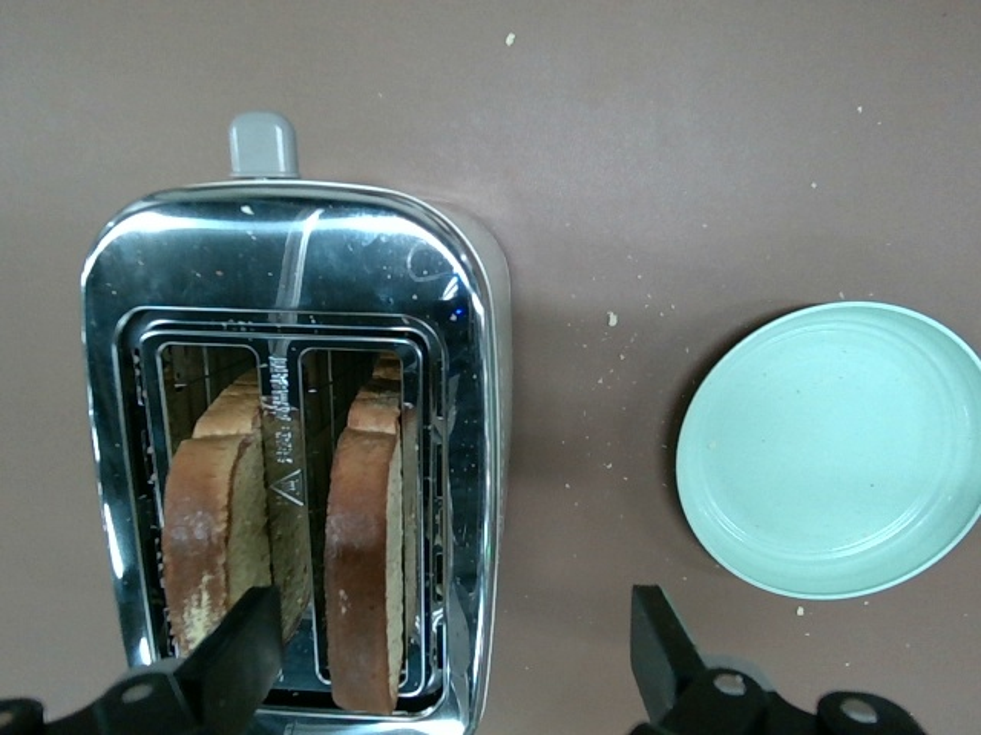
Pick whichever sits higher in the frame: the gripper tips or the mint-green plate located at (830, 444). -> The mint-green plate located at (830, 444) is higher in the frame.
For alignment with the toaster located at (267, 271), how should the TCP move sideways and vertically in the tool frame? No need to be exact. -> That's 0.07 m left and 0.09 m up.
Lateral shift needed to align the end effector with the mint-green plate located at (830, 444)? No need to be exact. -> Probably 0.23 m right.
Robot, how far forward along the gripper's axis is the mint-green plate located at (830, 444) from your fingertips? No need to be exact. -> I'd say 0.22 m.
